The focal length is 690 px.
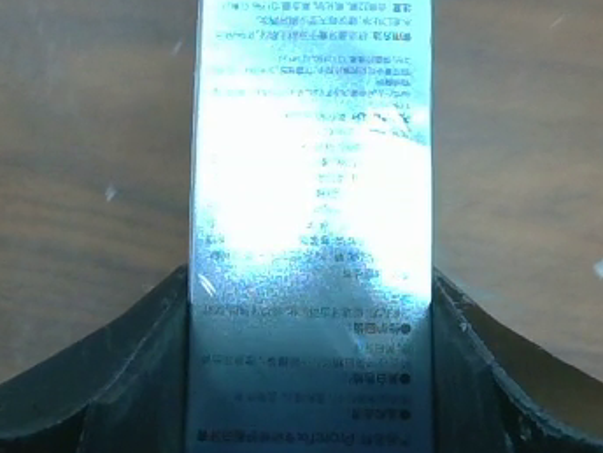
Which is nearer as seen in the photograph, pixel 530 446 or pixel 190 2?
pixel 530 446

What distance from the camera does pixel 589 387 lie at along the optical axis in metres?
0.08

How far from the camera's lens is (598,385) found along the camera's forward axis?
85mm

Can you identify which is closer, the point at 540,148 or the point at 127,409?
the point at 127,409

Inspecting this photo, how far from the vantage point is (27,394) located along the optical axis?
0.08m

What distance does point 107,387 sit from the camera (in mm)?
85

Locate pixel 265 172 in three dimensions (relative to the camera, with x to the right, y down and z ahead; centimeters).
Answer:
(-0.7, -1.0, 12.7)

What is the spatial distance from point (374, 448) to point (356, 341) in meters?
0.02

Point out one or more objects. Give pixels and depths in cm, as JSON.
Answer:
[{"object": "shiny silver toothpaste carton", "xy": [311, 30], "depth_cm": 12.9}]

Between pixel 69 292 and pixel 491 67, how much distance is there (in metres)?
0.14

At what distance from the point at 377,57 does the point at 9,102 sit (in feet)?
0.40

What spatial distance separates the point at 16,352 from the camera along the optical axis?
199mm

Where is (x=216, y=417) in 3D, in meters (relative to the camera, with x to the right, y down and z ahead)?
(-0.015, 0.033, 0.122)

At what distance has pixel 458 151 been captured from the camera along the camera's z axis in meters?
0.21

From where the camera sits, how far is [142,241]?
0.20m

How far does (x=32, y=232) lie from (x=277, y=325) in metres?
0.11

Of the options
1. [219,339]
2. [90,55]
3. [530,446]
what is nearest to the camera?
[530,446]

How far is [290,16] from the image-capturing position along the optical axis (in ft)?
0.42
